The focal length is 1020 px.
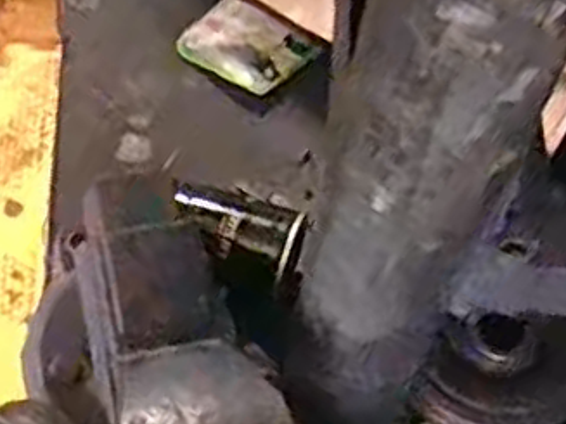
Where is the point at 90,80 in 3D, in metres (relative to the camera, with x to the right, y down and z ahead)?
(-0.185, -0.128, 0.984)

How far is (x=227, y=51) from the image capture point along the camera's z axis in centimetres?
100.4

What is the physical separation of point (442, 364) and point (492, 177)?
33.3cm

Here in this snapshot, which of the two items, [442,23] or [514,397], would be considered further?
[514,397]

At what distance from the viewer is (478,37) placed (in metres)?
0.417

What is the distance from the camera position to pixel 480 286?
0.582 metres

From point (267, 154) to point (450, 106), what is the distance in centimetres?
49.6

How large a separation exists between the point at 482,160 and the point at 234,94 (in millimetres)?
530

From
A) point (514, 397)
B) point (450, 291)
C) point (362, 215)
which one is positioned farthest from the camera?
point (514, 397)

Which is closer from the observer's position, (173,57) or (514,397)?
(514,397)

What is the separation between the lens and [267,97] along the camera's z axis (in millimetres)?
979

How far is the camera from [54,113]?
3.125ft

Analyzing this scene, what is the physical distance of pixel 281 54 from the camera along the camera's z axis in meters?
1.001

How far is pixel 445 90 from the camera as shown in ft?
1.449

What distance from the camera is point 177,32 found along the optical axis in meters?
1.028

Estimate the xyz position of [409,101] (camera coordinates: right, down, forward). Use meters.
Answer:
(0.052, -0.047, 0.454)

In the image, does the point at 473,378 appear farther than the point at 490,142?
Yes

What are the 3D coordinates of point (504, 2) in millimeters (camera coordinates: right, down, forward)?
(80, -76, 401)

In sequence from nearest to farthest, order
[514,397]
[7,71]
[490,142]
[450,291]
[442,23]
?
[442,23] → [490,142] → [450,291] → [514,397] → [7,71]

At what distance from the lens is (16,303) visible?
0.827 metres

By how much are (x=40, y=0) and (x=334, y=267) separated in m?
0.571

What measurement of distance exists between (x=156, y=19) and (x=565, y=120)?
0.401m

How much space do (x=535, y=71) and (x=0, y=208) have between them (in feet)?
1.847
